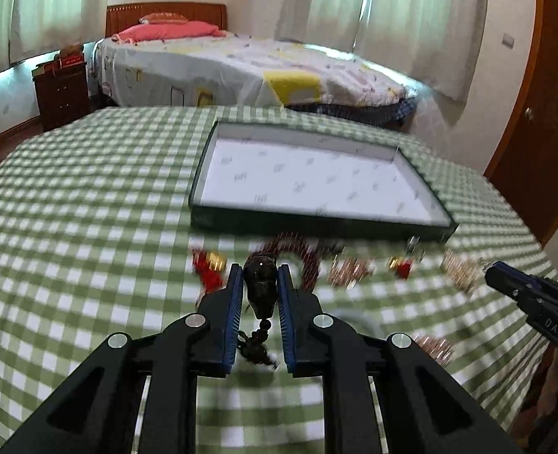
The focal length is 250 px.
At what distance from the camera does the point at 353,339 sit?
71 mm

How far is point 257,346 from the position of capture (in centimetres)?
12.9

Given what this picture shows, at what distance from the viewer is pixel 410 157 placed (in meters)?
0.490

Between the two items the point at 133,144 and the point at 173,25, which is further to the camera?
the point at 173,25

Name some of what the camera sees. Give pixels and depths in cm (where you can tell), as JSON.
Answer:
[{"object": "black beaded cord", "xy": [260, 286]}, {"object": "dark red bead bracelet", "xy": [307, 257]}, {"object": "patterned cover", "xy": [260, 68], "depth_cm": 59.4}]

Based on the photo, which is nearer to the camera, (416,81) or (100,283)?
(100,283)

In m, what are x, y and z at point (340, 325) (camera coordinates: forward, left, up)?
(0.078, -0.021, -0.033)

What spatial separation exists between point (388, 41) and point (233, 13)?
5.928 ft

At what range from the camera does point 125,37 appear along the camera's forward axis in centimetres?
127.4

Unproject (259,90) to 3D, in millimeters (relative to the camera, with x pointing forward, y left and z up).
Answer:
(549, 43, 328)

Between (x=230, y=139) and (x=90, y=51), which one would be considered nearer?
(x=230, y=139)

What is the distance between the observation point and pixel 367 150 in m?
0.422

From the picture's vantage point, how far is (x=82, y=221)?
0.216 metres

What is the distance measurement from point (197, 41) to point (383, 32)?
1274mm

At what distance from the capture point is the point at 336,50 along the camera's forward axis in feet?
5.113

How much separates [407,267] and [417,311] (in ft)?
0.162

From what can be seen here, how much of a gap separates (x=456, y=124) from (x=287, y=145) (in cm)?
163.7

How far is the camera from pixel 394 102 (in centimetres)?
119.0
